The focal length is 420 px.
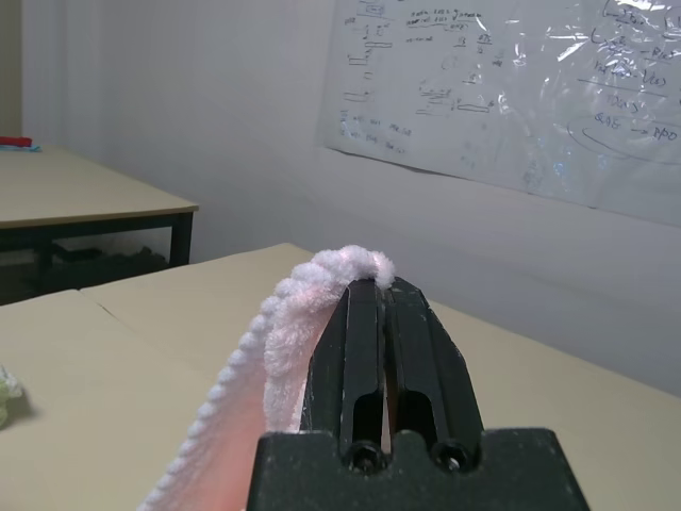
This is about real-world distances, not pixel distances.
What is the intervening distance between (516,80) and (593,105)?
0.647 ft

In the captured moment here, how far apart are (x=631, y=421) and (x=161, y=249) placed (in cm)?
196.9

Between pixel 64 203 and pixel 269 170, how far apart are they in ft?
2.289

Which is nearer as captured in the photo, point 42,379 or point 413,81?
point 42,379

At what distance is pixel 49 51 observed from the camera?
207.5 cm

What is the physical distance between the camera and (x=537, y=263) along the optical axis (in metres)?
1.160

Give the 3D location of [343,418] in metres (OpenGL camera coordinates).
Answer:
(0.001, -0.029, -0.075)

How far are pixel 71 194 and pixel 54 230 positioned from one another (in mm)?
265

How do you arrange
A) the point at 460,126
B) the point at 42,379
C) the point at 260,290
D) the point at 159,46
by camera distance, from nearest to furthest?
1. the point at 42,379
2. the point at 260,290
3. the point at 460,126
4. the point at 159,46

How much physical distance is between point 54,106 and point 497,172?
2258 millimetres

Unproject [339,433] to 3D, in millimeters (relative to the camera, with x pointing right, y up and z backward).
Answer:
(1, -31, -72)

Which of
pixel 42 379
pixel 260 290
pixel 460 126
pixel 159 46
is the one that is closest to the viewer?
pixel 42 379

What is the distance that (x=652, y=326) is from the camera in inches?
41.07

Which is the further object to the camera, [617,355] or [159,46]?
[159,46]

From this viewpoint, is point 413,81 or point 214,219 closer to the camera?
point 413,81

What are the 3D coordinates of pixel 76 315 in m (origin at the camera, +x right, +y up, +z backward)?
(-0.422, -0.097, -0.673)

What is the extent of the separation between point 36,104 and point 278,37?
149.0cm

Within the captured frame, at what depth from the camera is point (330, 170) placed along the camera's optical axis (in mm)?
1467

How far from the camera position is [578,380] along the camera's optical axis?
80.6cm

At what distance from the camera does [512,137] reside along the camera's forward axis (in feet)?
3.705

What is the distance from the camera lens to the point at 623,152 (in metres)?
1.005

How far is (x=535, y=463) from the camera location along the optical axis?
0.060m

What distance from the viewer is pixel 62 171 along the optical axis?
158.0 centimetres
